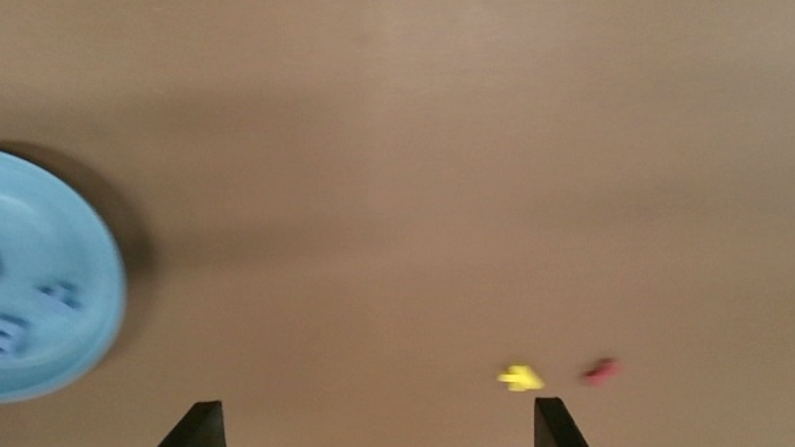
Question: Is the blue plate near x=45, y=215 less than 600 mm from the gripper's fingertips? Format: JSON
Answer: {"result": true}

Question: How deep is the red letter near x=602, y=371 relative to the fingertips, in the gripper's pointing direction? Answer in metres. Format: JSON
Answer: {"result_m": 0.344}

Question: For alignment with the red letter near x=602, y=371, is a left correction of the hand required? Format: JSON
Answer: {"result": false}

